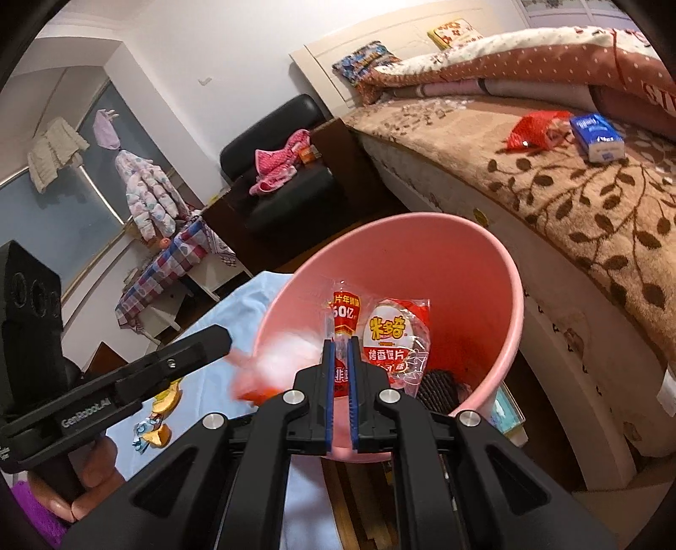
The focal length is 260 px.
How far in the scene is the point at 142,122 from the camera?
51.47 inches

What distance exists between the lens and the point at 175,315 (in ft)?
6.006

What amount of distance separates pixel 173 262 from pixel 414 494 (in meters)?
1.739

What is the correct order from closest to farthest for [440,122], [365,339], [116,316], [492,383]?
[492,383]
[365,339]
[440,122]
[116,316]

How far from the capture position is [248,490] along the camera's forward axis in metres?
0.041

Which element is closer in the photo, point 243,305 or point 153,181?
point 243,305

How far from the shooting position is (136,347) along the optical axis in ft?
5.420

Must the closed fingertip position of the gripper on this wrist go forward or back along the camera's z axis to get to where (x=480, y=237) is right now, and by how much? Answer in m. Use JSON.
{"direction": "forward", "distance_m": 0.050}

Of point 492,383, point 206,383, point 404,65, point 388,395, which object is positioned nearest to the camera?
point 388,395

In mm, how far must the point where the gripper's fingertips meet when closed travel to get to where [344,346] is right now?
3

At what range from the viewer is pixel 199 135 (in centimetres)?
156.5

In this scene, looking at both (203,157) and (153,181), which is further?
(203,157)

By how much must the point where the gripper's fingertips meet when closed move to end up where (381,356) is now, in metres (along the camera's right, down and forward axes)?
(0.022, 0.005, 0.007)

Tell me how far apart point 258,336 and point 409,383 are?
14.6 cm

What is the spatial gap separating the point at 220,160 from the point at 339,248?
1.792 m

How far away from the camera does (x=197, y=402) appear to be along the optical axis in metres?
0.274

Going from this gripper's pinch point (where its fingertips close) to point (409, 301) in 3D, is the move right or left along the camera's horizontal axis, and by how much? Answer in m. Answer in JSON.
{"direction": "right", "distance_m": 0.043}

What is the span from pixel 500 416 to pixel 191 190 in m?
2.212

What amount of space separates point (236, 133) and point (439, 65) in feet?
5.199

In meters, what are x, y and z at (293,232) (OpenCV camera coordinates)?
(-0.245, -0.253, 1.375)

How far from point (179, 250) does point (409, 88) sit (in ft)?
4.929

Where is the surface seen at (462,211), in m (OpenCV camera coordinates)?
(0.237, -0.130, 0.451)

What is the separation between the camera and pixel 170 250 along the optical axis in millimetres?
1375

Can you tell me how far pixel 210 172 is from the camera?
66.44 inches

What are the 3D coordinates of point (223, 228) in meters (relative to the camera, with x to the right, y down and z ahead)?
(-0.641, -0.281, 1.321)

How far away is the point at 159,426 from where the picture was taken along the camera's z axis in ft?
0.895
